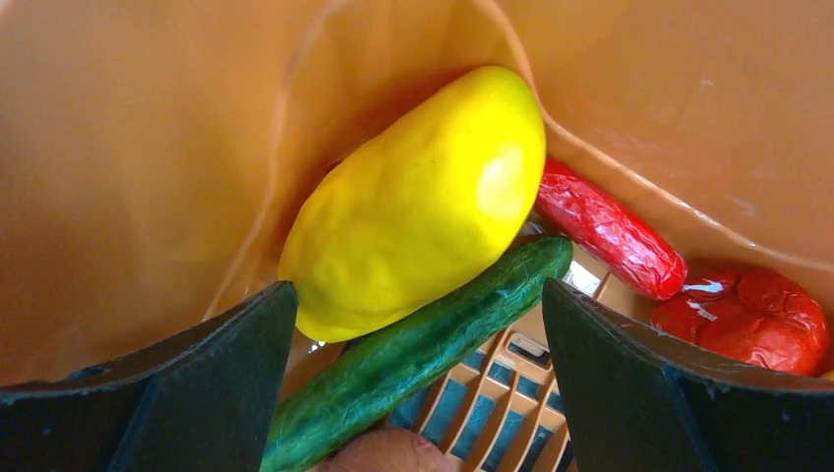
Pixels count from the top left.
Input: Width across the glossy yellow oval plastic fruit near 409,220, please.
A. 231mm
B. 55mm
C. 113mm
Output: B.
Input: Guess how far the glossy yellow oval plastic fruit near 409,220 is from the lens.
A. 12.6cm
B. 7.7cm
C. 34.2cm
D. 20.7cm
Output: A.
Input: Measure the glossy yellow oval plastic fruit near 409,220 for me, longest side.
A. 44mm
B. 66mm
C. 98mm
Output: C.
